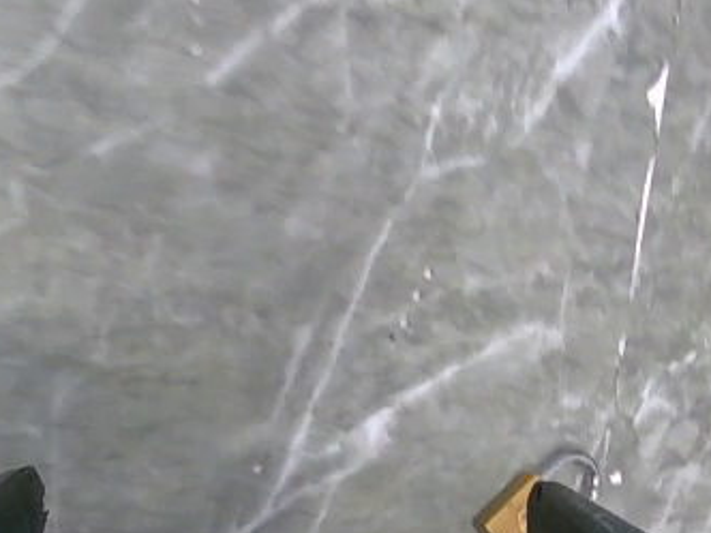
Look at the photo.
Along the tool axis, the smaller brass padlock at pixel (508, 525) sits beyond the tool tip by 8.5 cm.
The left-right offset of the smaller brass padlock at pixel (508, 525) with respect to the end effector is 7.8 cm to the right.
